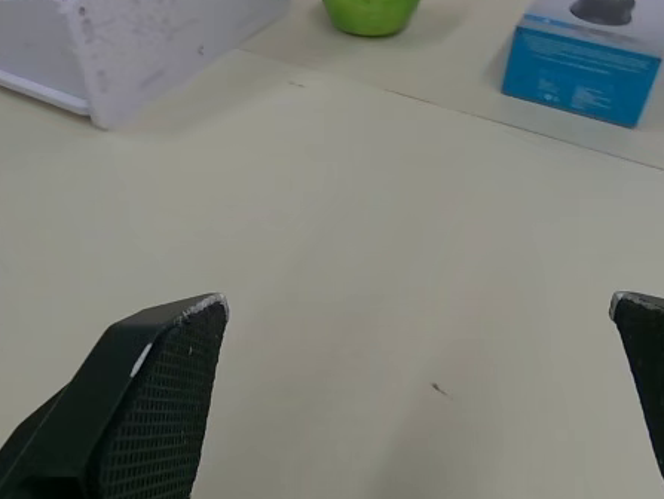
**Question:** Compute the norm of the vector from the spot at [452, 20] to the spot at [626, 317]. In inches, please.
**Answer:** Around 15.2 in

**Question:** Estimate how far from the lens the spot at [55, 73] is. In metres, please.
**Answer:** Around 0.314 m

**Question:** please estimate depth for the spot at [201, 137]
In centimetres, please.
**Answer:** Around 31.5 cm

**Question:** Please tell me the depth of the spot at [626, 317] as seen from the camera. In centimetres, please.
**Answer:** Around 9.6 cm

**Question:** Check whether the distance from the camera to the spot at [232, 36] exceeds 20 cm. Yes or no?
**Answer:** Yes

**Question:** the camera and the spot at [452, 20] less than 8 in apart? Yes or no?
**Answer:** No

